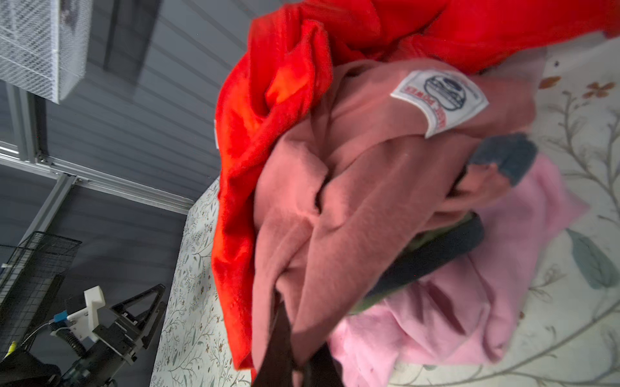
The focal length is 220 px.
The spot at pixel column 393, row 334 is 27 millimeters above the tabletop.
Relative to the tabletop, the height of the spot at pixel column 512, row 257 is 19 millimeters.
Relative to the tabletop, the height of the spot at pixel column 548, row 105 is 0 millimeters.
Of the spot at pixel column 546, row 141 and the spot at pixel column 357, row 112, the spot at pixel column 357, row 112 is higher.
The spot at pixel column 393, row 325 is 26 millimeters above the tabletop.
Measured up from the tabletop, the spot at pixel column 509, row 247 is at 20 millimeters.
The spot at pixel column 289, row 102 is 155 millimeters above the tabletop.
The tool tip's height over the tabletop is 138 millimeters.
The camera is 208 millimeters above the tabletop.
